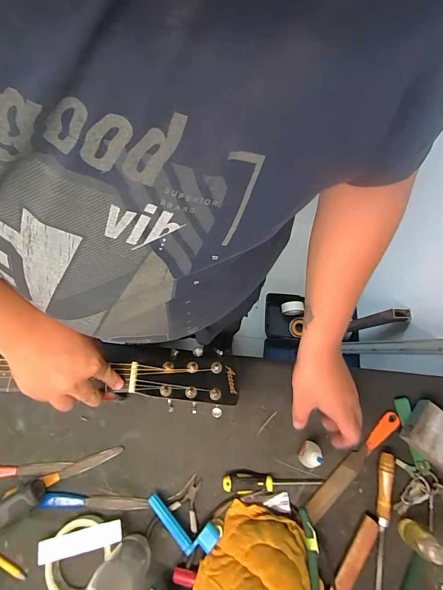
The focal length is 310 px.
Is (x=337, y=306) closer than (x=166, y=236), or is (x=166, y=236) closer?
(x=166, y=236)

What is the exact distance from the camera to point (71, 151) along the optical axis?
17.1 cm

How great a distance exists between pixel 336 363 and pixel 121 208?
35.8 centimetres

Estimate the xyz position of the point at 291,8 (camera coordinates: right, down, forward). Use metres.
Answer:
(0.030, -0.125, 0.119)

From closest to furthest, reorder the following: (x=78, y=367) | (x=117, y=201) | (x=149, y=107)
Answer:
1. (x=149, y=107)
2. (x=117, y=201)
3. (x=78, y=367)

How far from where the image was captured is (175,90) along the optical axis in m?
0.140

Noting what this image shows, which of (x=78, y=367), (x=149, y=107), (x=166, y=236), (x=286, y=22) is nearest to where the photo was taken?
(x=286, y=22)

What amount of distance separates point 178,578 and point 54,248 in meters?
0.493

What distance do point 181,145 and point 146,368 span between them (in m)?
0.393

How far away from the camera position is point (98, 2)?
111 millimetres

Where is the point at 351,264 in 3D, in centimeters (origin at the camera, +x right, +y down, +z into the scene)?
(16.1, -4.2, 38.3)

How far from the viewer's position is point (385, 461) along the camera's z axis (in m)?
0.506

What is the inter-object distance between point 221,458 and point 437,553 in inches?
11.53

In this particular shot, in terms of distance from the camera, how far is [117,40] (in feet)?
0.405

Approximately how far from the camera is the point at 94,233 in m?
0.221

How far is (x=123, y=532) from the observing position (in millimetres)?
508

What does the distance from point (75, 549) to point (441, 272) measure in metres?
0.876

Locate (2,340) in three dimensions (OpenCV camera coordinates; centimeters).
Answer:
(-24.2, 4.6, 34.7)

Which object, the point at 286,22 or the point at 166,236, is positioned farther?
the point at 166,236

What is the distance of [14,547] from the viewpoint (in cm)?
51.4

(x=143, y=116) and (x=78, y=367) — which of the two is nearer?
(x=143, y=116)

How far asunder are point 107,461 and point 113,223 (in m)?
0.471

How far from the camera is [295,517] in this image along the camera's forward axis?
500 millimetres
